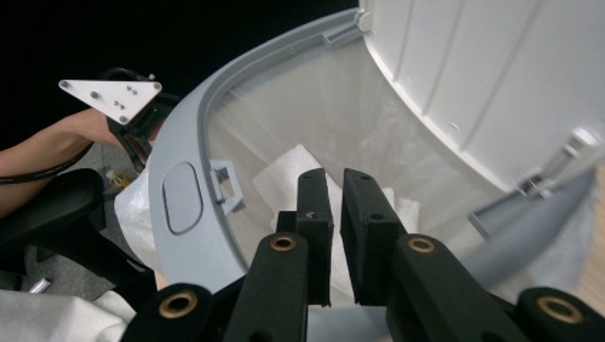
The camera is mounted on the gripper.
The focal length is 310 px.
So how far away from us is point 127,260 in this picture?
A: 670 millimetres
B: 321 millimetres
A
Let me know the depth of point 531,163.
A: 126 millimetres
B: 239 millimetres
A
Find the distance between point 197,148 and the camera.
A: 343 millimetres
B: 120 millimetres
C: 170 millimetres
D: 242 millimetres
C
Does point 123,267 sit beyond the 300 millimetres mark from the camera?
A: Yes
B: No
A
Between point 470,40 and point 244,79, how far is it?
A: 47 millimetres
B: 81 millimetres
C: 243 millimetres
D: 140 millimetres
D
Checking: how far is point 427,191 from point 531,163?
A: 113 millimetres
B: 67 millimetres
A
